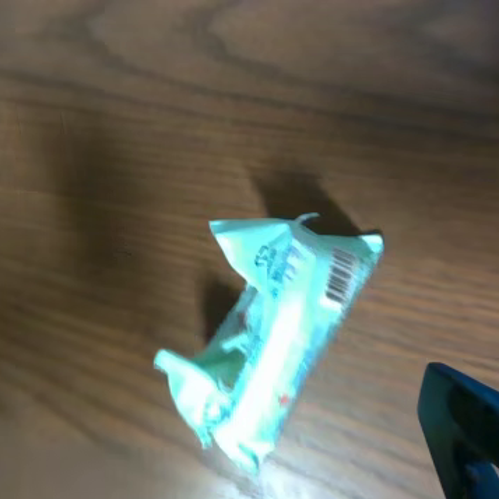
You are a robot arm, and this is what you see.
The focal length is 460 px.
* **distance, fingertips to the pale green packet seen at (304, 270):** 4 inches.
